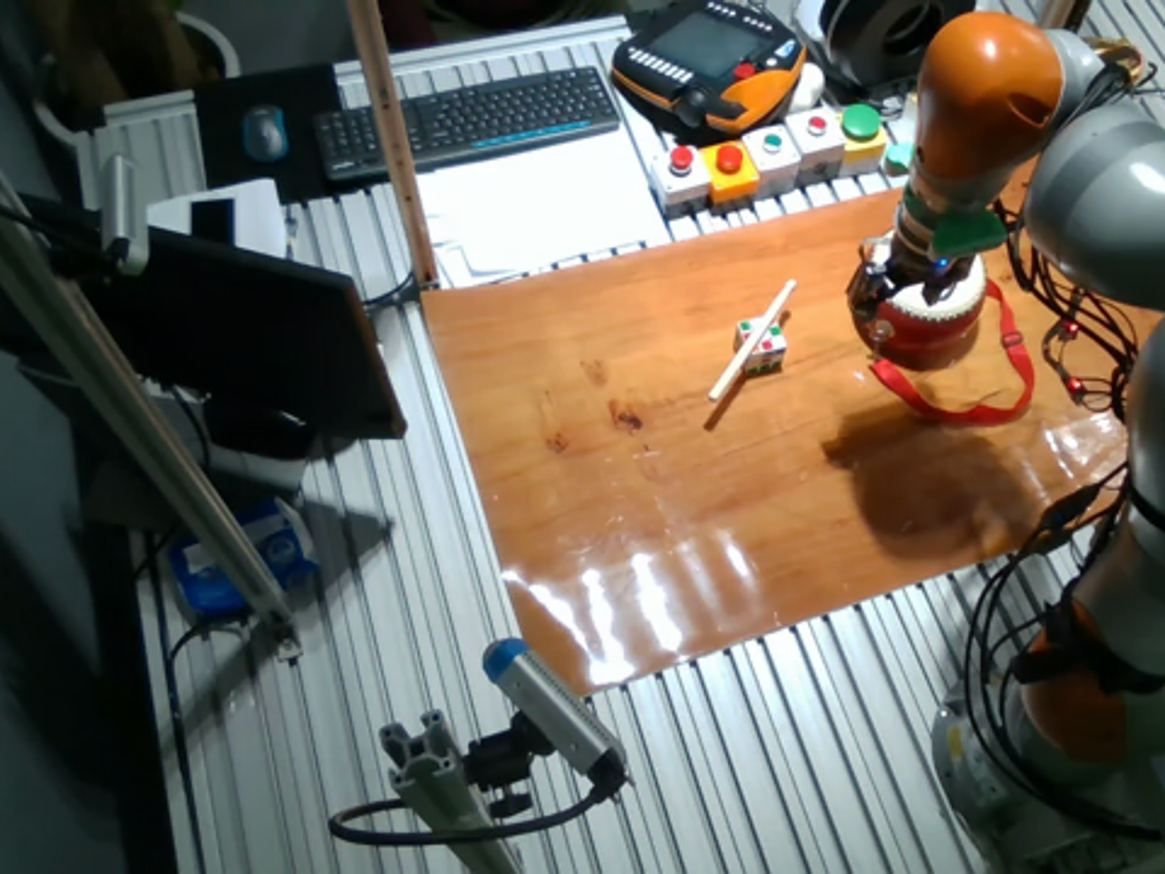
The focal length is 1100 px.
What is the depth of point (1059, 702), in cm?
95.3
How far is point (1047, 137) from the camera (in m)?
1.004
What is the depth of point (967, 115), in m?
0.969
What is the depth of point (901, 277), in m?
1.254
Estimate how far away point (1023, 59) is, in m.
0.948
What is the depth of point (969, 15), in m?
0.968
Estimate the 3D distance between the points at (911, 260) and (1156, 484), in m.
0.484
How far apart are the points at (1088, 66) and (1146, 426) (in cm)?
41.0
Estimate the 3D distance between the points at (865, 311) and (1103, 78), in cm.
40.3
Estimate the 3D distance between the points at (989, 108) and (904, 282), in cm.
31.6
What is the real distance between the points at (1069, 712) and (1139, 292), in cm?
36.3
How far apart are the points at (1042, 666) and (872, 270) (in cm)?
48.3
